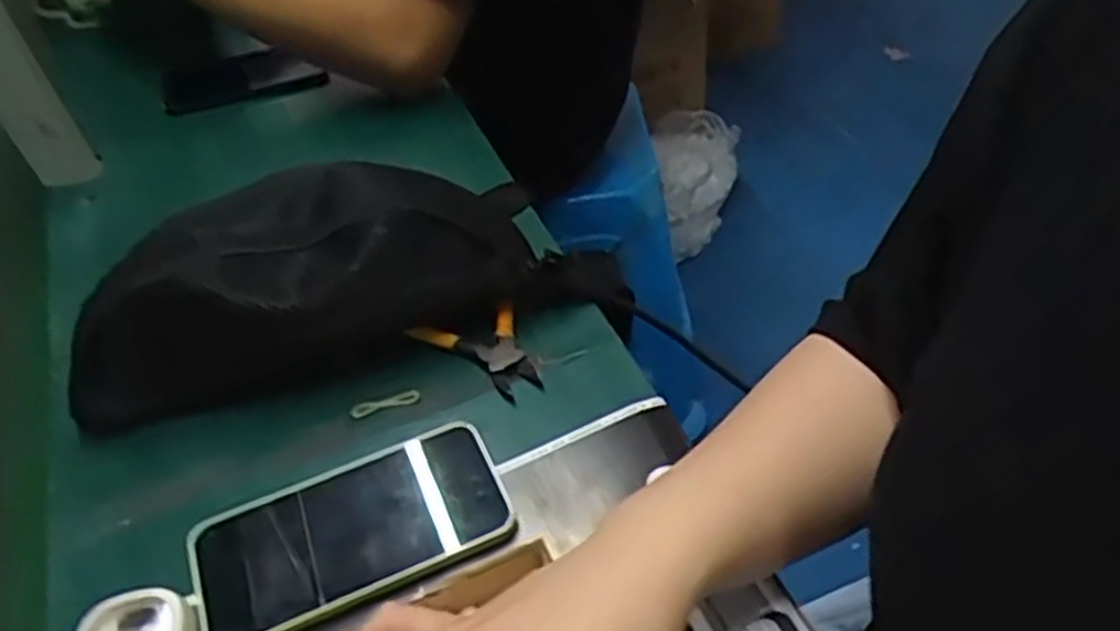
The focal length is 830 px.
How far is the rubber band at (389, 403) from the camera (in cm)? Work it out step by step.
Edges: (349, 413), (420, 394)
Real size ≈ 4.5 cm
Size in the image = √((420 - 349)² + (413 - 394)²) = 73 px
Depth = focal length · real size / size in the image = 830 · 4.5 / 73 = 51.2 cm
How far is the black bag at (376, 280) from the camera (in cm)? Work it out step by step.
Edges: (69, 405), (613, 259)
Real size ≈ 36.2 cm
Size in the image = √((613 - 69)² + (405 - 259)²) = 563 px
Depth = focal length · real size / size in the image = 830 · 36.2 / 563 = 53.4 cm
